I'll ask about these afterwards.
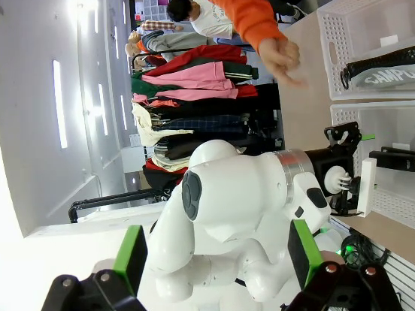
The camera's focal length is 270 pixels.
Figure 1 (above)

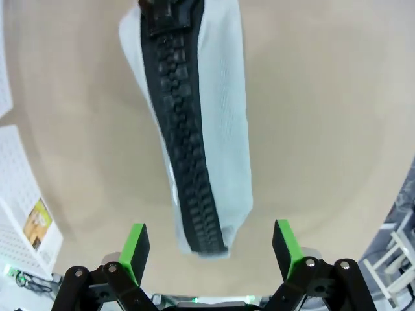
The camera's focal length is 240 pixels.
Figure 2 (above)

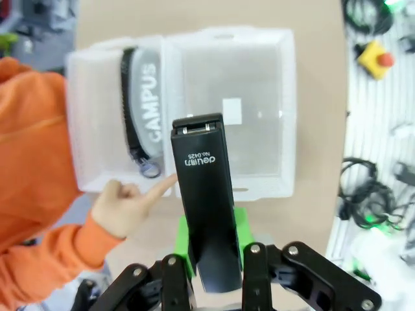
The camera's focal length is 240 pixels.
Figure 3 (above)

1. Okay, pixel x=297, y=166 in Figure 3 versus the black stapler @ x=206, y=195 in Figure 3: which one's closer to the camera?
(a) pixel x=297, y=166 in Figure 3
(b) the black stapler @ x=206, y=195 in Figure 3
(b) the black stapler @ x=206, y=195 in Figure 3
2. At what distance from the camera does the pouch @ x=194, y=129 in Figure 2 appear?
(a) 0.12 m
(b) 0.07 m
(a) 0.12 m
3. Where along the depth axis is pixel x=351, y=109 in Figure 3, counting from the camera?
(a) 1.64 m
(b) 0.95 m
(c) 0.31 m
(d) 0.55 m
(d) 0.55 m
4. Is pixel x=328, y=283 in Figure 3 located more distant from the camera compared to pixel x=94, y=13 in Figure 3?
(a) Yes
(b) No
(b) No
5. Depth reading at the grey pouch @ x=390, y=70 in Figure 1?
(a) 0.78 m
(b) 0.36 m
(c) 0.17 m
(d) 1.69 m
(b) 0.36 m
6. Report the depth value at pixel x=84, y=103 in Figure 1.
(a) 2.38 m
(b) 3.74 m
(b) 3.74 m
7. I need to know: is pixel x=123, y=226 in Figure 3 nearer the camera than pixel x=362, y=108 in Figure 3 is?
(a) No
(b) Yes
(b) Yes
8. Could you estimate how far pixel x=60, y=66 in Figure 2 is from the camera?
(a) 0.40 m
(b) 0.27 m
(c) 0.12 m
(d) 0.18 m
(d) 0.18 m
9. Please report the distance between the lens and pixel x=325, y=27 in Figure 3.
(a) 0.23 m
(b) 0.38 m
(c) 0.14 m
(b) 0.38 m
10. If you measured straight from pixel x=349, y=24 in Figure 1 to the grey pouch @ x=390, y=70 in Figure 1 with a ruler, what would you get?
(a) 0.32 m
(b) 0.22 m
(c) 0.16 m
(b) 0.22 m
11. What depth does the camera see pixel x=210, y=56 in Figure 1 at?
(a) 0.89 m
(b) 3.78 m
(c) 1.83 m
(c) 1.83 m
